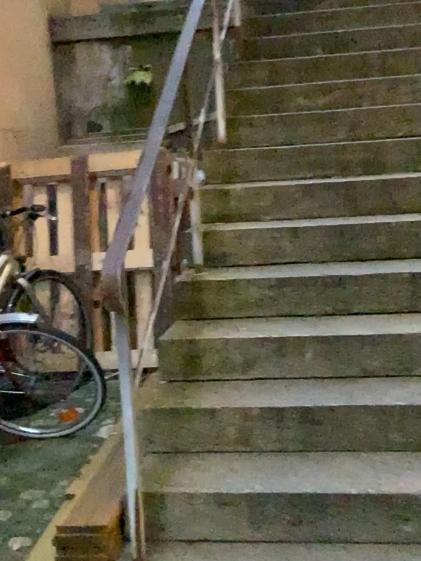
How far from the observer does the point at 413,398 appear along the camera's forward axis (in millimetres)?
2758

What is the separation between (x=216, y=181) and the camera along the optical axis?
422cm

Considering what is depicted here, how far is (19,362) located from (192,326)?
0.81 metres

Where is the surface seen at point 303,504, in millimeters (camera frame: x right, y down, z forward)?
(276, 669, 2461)

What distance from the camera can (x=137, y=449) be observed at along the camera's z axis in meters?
2.77

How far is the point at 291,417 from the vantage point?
2.80 m

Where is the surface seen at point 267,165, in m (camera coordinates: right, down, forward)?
(0.29, -0.58, 4.25)

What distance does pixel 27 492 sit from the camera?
10.4 ft

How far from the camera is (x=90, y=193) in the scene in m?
4.70

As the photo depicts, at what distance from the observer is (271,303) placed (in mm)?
3303

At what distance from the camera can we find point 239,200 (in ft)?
13.2

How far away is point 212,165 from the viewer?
435 cm

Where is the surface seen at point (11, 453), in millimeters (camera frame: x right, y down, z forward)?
(-850, 738, 3550)
